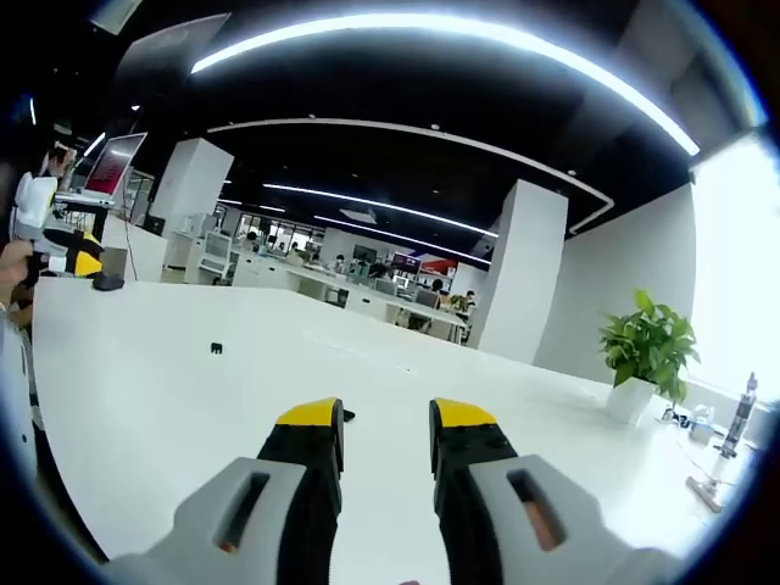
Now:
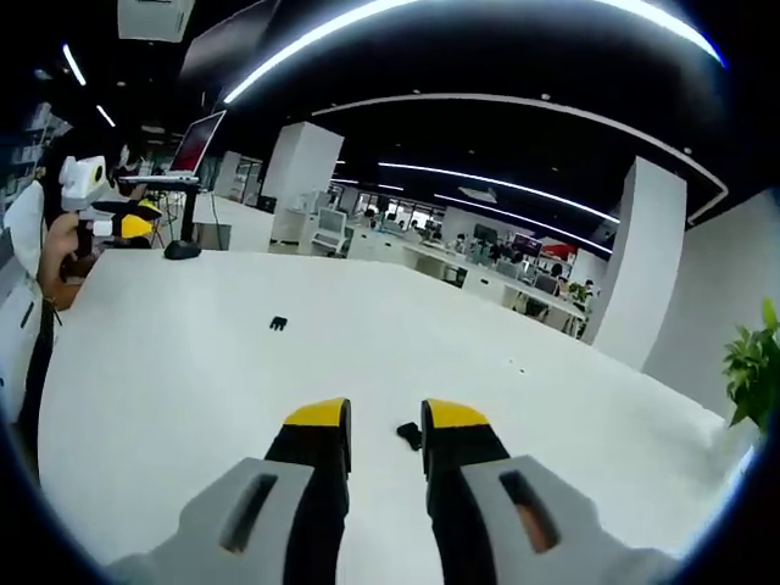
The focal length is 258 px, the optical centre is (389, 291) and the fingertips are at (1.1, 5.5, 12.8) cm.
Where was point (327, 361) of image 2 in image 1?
[265, 377]
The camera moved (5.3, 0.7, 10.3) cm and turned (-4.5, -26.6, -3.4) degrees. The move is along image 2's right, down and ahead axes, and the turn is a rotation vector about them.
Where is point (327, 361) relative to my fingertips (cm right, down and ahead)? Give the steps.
Match in image 1: (265, 377)
Lens distortion: too large to triangulate
Depth by eye ≈ 28.1 cm
Right of the camera ≈ -7.1 cm
Down from the camera ≈ 8.0 cm
Offset = (right, down, depth) - fingertips = (-7.1, 8.0, 28.1) - (1.1, 5.5, 12.8) = (-8.2, 2.5, 15.3) cm
Would the fingertips close on that exact spot? no
